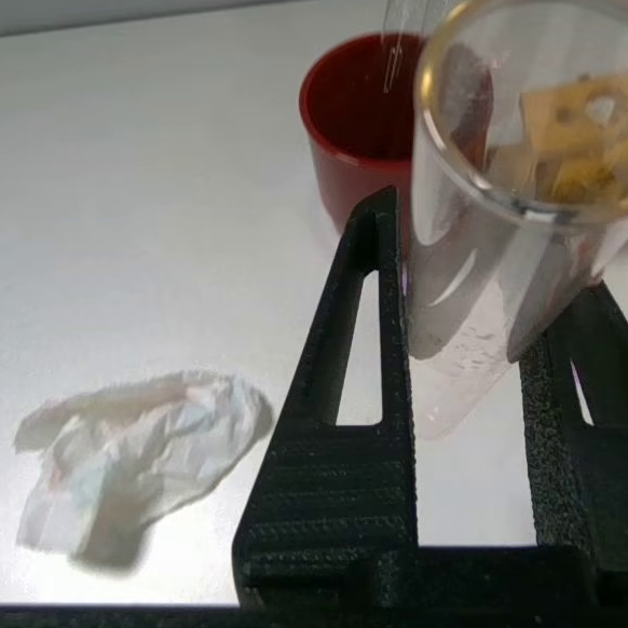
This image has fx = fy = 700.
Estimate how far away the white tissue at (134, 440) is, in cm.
31.7
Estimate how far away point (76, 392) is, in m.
0.336
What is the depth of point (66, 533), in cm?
29.6
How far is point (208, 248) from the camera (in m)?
0.377
